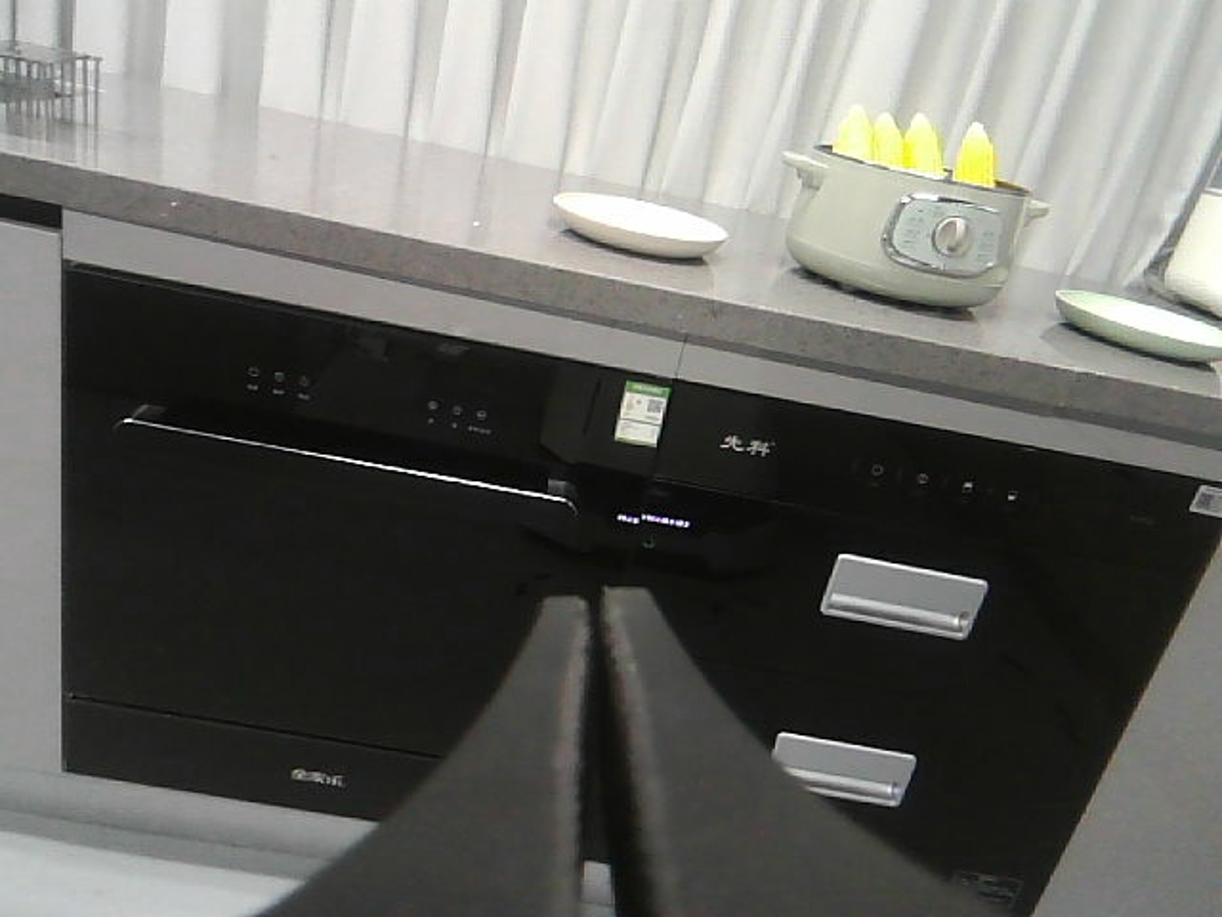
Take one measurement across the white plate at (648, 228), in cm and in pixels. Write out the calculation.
Real size ≈ 17.4 cm
Edges: (558, 207), (718, 245)
Apparent size = √((718 − 558)² + (245 − 207)²) = 164 px
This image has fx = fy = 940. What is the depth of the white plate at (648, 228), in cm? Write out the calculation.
Distance = focal length × real size / apparent size = 940 × 17.4 / 164 = 99.7 cm
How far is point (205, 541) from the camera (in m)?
0.988
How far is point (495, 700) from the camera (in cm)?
9.0
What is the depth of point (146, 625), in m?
1.028
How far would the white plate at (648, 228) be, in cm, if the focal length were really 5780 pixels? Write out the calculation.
Distance = focal length × real size / apparent size = 5780 × 17.4 / 164 = 613.2 cm
